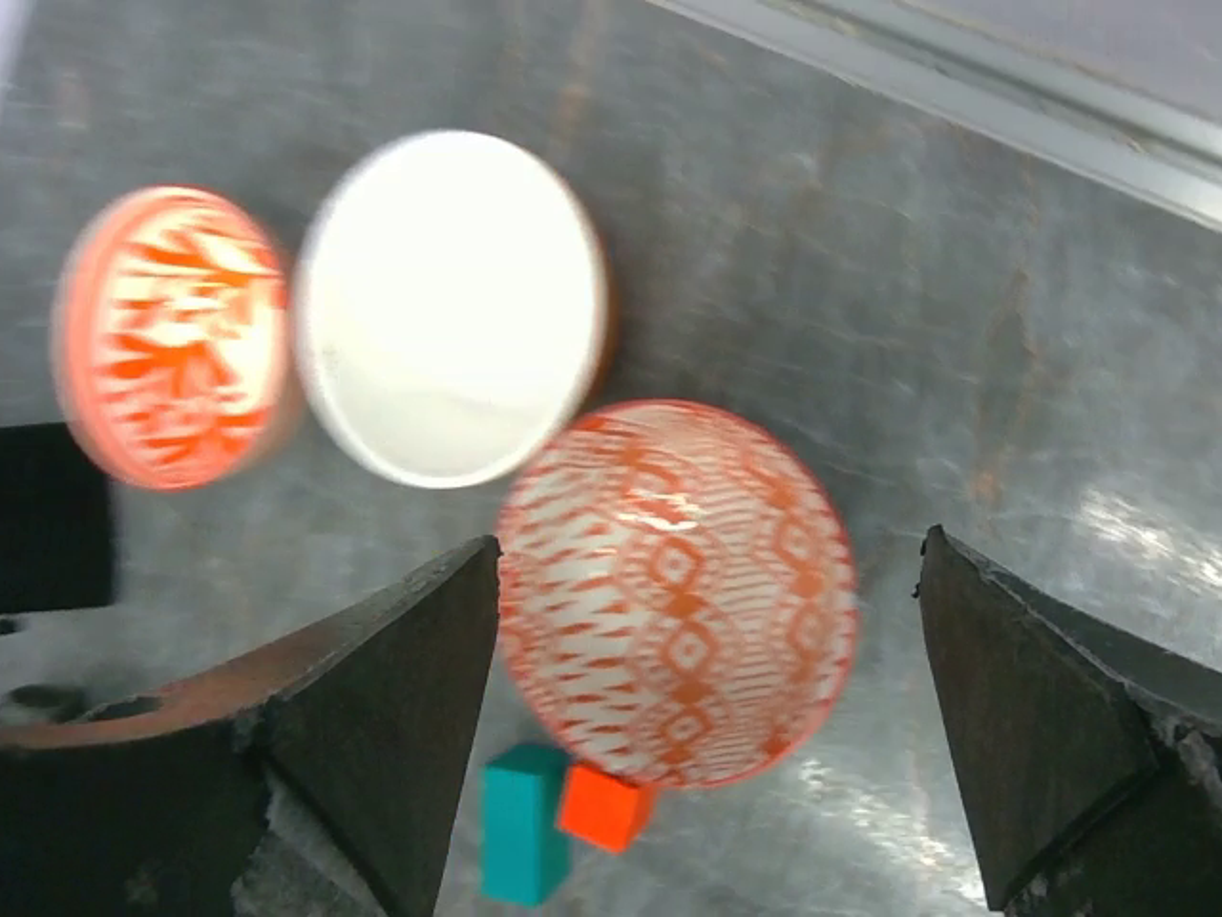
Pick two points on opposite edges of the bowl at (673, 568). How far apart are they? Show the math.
True span ≈ 11.4 cm
Edge pixels: (677, 402), (677, 788)
Span in the image = 788 - 402 = 386 px
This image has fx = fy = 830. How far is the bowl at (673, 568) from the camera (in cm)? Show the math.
Distance = focal length · true span / span in the image = 830 · 11.4 / 386 = 24.5 cm
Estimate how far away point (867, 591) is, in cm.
28.3
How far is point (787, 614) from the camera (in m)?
0.239
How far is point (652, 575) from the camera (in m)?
0.248
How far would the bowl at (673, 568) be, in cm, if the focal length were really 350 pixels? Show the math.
Distance = focal length · true span / span in the image = 350 · 11.4 / 386 = 10.3 cm
